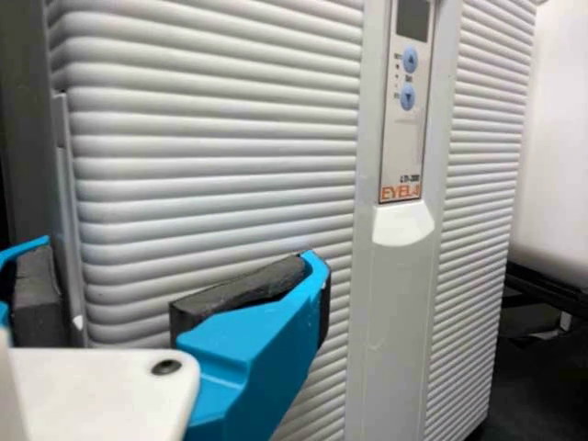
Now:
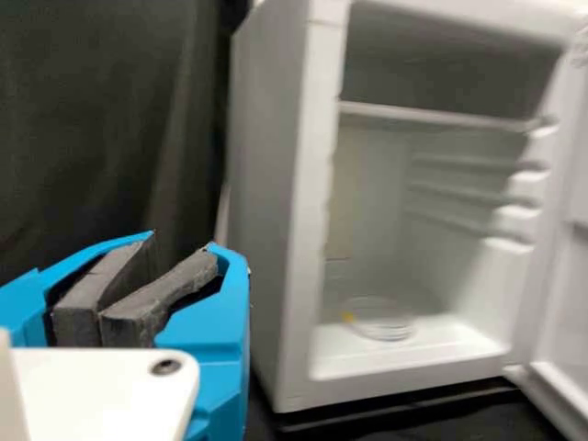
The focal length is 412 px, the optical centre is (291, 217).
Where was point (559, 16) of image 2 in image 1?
out of view
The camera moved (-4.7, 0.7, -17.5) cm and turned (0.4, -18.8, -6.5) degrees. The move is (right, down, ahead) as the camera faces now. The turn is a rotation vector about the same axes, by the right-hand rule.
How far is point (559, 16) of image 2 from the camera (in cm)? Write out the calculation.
Match in image 1: out of view, so can't triangulate
Estimated depth ≈ 39.0 cm
